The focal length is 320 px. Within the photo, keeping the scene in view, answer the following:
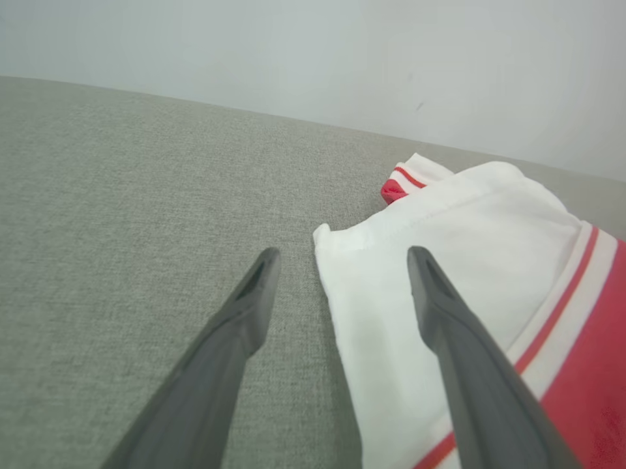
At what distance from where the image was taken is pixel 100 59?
455 mm

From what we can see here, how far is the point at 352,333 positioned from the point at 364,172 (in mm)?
155

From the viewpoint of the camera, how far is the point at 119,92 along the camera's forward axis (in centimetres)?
31.2

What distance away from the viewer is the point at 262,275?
0.306 feet

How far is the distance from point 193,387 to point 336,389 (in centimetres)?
7.6

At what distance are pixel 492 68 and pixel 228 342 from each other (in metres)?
0.587

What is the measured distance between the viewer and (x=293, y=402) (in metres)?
0.118

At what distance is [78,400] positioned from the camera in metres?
0.108

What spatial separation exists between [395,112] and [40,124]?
0.454 m

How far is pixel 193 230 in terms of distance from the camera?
6.79 inches

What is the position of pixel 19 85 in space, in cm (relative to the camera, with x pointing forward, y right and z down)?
(29.2, -26.2, -13.4)

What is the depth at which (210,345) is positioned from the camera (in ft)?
0.233

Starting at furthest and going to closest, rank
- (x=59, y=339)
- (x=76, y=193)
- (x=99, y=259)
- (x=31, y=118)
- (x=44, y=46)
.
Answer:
(x=44, y=46)
(x=31, y=118)
(x=76, y=193)
(x=99, y=259)
(x=59, y=339)

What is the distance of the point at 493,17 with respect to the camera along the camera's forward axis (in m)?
0.440

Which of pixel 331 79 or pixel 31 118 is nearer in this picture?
pixel 31 118

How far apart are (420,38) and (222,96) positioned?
1.009ft

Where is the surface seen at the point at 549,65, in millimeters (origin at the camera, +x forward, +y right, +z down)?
(478, 385, -278)

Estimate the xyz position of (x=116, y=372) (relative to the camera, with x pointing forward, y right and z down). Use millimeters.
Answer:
(116, -72, 51)

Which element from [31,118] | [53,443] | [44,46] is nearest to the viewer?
[53,443]

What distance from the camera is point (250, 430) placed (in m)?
0.109

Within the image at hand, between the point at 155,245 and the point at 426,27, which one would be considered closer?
the point at 155,245

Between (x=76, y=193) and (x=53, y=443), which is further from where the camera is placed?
(x=76, y=193)

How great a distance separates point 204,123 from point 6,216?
0.515 ft
